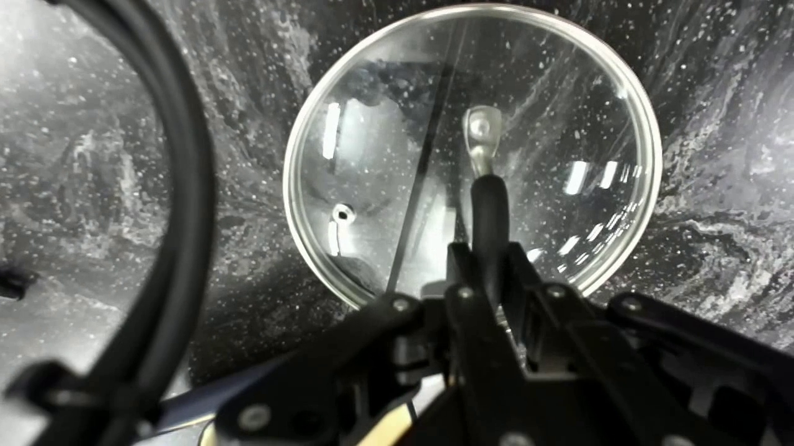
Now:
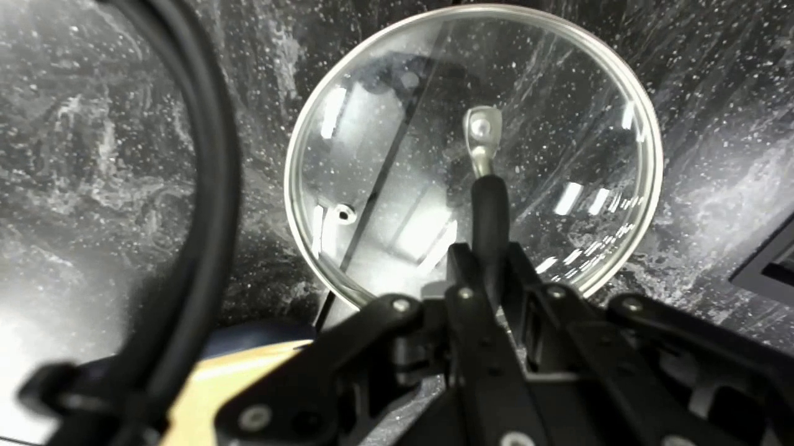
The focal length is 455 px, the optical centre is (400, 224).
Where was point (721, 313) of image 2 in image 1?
out of view
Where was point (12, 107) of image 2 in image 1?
[28, 155]
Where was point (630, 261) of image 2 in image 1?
[723, 223]
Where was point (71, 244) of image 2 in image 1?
[112, 288]
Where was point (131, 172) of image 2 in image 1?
[157, 204]
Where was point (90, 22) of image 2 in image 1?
[88, 50]
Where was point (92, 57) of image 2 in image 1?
[97, 88]
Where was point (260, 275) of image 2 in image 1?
[307, 294]
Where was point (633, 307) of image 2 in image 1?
on the gripper
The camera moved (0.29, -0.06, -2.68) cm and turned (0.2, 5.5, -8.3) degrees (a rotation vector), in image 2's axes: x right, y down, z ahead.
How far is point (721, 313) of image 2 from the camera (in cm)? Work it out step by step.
In image 1: out of view, so can't triangulate
Depth ≈ 29.3 cm
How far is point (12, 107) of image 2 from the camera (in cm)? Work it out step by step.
In image 1: (28, 155)
Lens distortion: small
With the camera's turn undone = (28, 155) rotated by (-0.2, -5.5, 8.3) degrees = (-35, 90)
Shift in x = -35 - 12 = -47 px
Pixels from centre = -35 - 400 = -435 px
Depth = (focal length × move right - pixels from centre × move ahead) / shift = (455 × 0.29 - (-435) × (-2.68)) / (-47) = (131.95 - 1165.8) / (-47) = -1033.85 / (-47) = 22.0 cm
